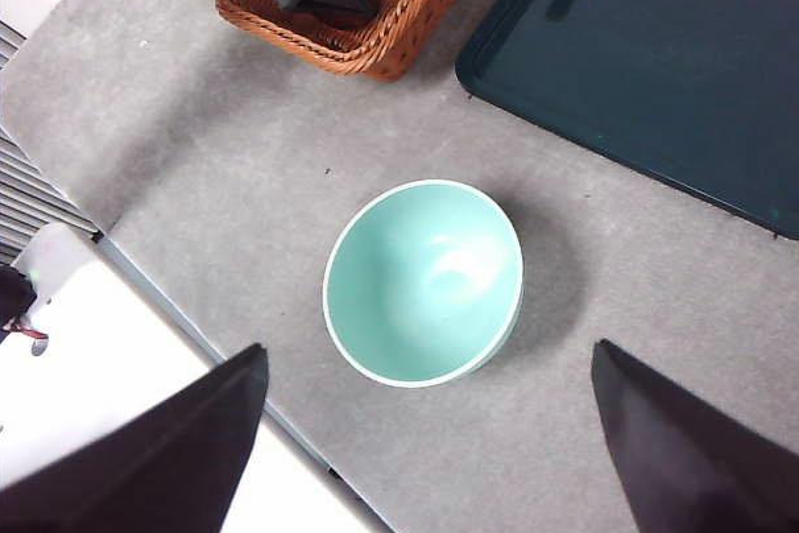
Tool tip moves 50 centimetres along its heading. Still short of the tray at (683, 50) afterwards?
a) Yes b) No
b
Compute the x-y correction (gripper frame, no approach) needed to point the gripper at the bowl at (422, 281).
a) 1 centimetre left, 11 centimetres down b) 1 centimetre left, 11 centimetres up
a
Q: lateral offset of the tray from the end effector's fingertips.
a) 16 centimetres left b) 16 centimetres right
b
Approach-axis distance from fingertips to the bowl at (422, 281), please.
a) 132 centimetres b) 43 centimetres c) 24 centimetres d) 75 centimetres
c
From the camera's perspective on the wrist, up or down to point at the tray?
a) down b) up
b
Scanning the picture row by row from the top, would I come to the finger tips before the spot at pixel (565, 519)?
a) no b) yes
b
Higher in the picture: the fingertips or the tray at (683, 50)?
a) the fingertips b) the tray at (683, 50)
b
